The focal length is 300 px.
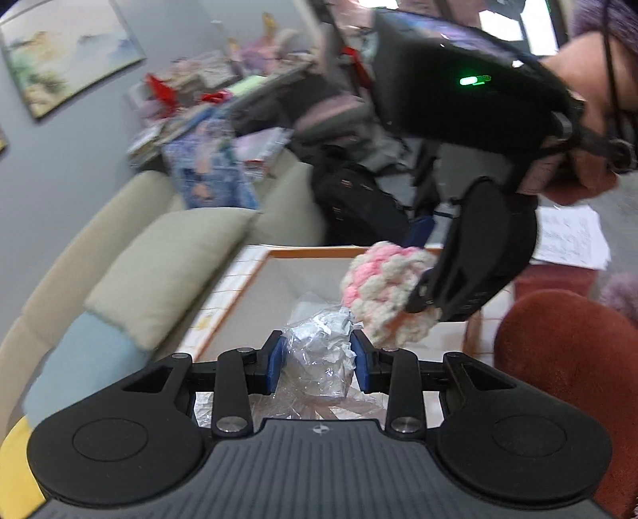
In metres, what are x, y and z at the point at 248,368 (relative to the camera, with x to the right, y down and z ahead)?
(-0.025, 0.035, 0.098)

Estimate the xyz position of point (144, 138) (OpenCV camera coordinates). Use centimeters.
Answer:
(-86.9, -63.5, 118.5)

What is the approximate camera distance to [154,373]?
0.263ft

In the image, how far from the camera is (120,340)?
52.1cm

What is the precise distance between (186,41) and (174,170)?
4.550 feet

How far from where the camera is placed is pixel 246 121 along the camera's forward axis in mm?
1261

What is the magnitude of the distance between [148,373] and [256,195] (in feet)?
2.83

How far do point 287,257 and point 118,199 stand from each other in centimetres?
116.2

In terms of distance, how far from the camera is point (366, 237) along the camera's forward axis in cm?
97.0

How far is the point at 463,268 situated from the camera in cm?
11.4

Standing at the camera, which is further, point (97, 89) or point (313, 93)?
point (313, 93)

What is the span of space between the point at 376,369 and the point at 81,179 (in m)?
1.58

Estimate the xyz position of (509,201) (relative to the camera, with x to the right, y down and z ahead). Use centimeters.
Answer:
(6.6, -2.3, 8.8)

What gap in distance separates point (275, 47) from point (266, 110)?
575 mm

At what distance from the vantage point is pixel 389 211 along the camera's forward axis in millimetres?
1006

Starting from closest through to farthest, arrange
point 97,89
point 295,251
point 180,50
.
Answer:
point 295,251 → point 97,89 → point 180,50

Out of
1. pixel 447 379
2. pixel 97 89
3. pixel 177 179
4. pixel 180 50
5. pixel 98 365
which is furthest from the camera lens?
pixel 180 50

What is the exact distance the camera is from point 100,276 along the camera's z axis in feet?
3.18

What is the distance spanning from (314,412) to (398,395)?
63 mm

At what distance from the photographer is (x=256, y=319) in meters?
0.42

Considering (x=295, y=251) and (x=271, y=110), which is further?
(x=271, y=110)

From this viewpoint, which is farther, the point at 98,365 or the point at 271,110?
the point at 271,110

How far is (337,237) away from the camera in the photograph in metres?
1.03
